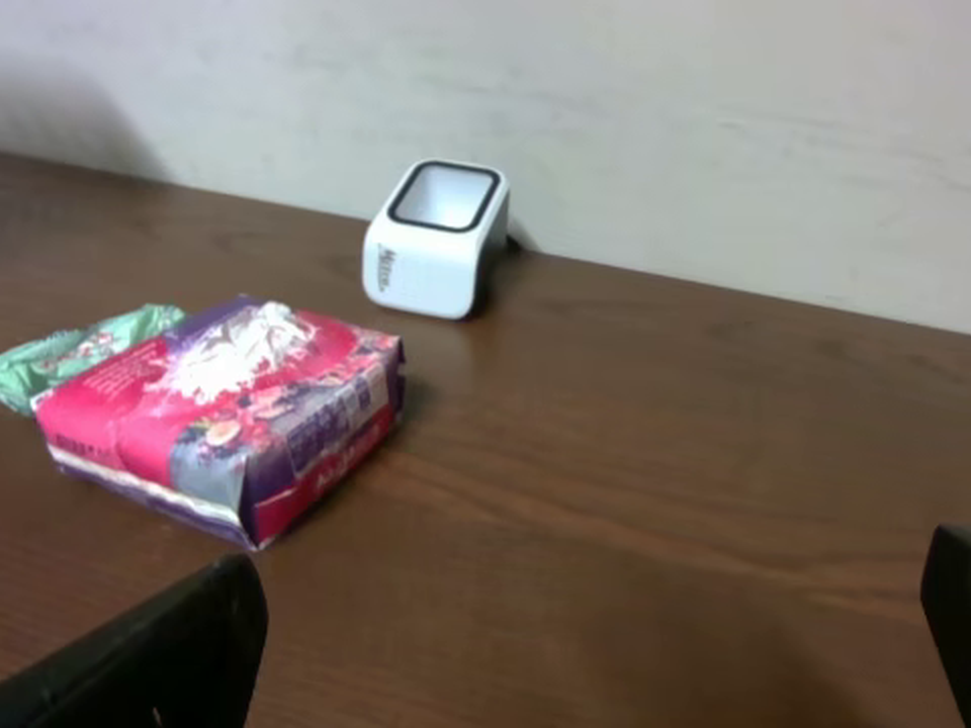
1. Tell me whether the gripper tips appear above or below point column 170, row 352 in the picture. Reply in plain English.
In the picture, the gripper tips are below point column 170, row 352.
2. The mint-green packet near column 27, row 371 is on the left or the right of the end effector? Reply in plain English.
Left, that's it.
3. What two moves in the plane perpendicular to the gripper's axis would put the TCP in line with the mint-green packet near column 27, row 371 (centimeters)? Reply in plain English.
Move the gripper 28.9 cm to the left and 7.4 cm down.
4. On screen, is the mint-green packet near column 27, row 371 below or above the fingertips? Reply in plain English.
The mint-green packet near column 27, row 371 appears above the fingertips in the photo.
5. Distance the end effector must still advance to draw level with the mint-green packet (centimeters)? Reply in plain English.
Still 23.3 cm.
